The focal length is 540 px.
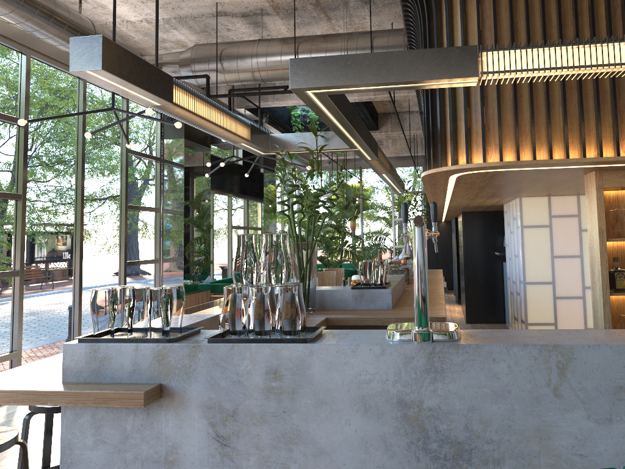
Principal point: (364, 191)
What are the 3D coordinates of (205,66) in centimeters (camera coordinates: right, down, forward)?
(-192, -150, 653)

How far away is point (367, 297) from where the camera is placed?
13.5 feet

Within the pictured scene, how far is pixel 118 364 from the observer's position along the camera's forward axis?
213 centimetres

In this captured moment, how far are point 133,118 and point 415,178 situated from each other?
32.1ft

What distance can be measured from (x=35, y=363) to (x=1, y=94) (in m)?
4.29

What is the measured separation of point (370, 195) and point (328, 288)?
1240 cm

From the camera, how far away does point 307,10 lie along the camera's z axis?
6773 mm

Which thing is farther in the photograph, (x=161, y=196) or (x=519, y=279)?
(x=161, y=196)

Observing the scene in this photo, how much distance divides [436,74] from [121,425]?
1.97m

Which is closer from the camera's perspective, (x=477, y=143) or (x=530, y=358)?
(x=530, y=358)

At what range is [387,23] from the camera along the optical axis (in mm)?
7260

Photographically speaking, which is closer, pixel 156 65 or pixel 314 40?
pixel 156 65

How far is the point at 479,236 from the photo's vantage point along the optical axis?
389 inches

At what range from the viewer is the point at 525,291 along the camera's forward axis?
20.5 ft

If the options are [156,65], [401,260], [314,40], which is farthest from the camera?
[401,260]

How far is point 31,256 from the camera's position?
6014mm

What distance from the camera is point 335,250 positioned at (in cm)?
1265

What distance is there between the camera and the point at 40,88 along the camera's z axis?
6.25m

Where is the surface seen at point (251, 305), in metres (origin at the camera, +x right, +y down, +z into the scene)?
(-0.44, 0.45, 2.13)

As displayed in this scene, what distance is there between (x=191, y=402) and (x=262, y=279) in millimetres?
529

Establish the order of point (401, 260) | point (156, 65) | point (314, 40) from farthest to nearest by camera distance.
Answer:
point (401, 260)
point (314, 40)
point (156, 65)

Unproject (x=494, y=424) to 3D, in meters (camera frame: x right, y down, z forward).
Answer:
(0.46, 0.82, 1.92)

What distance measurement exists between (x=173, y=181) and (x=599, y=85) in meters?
7.03
